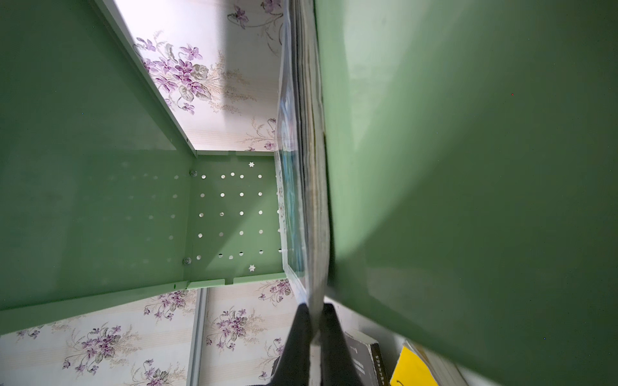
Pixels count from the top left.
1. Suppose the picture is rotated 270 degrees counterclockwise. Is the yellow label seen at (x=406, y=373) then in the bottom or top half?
bottom
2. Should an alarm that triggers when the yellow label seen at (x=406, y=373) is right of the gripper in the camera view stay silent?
no
